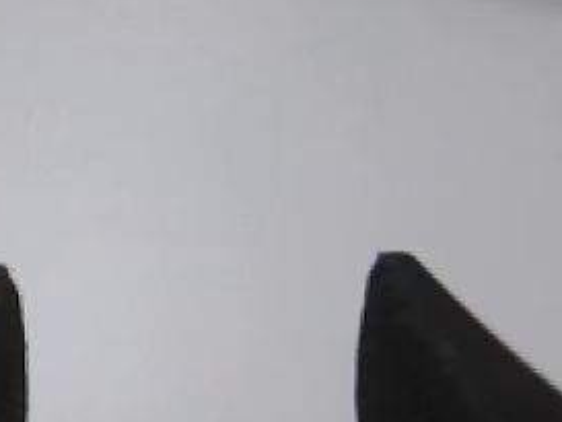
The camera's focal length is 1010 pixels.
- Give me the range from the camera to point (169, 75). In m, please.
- 0.441 metres.
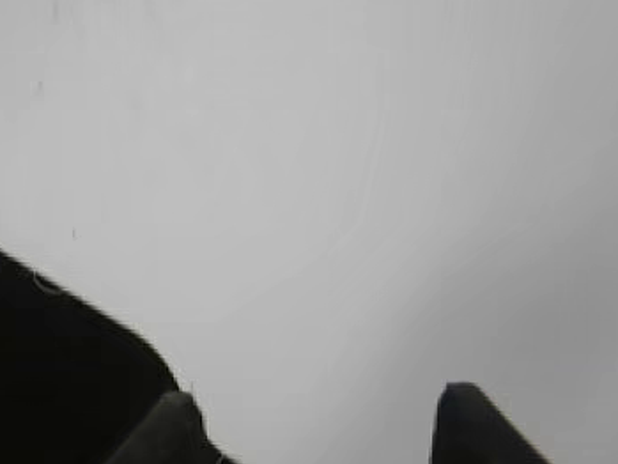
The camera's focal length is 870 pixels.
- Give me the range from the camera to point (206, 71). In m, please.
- 0.342 metres.
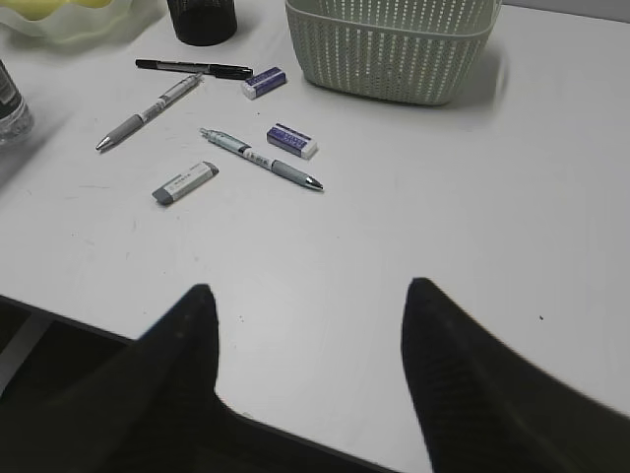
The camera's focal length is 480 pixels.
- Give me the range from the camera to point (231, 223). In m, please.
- 0.423 metres.
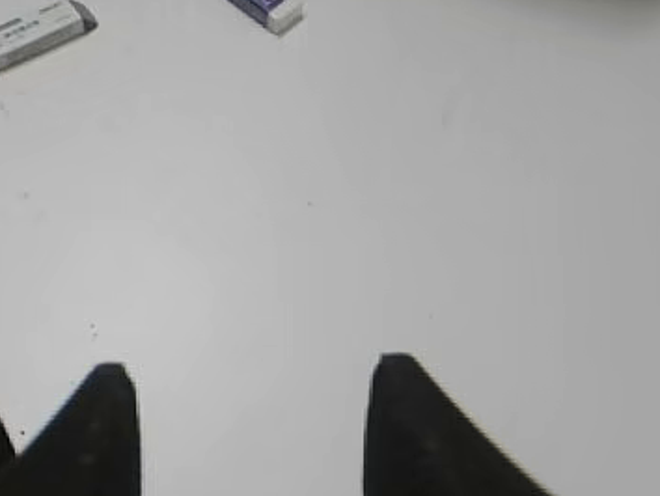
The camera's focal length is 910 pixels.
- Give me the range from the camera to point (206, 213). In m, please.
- 0.381 metres.
